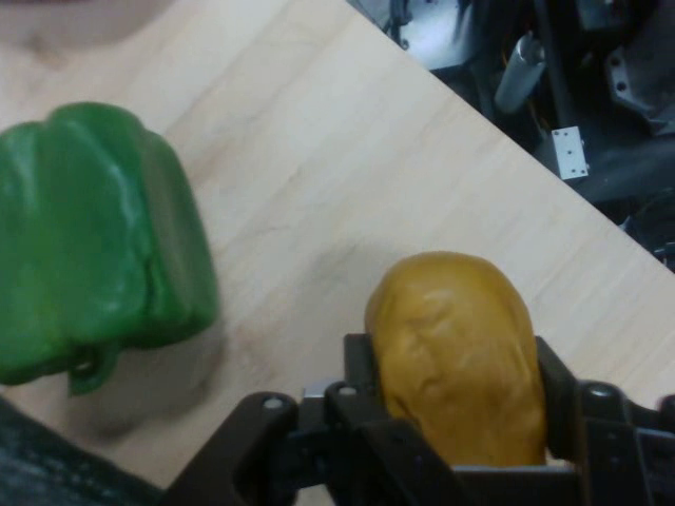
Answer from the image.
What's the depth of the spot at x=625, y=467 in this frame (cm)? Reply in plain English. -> It's about 10.2 cm away.
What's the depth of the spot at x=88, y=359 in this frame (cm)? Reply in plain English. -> It's about 19.1 cm away.
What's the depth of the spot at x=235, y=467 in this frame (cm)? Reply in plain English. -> It's about 10.9 cm away.
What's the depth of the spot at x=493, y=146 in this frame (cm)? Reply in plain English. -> It's about 24.4 cm away.
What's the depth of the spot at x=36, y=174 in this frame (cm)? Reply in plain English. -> It's about 18.5 cm away.
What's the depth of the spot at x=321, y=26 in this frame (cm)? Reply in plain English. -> It's about 25.1 cm away.
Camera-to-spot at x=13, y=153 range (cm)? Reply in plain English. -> About 18.7 cm from the camera.
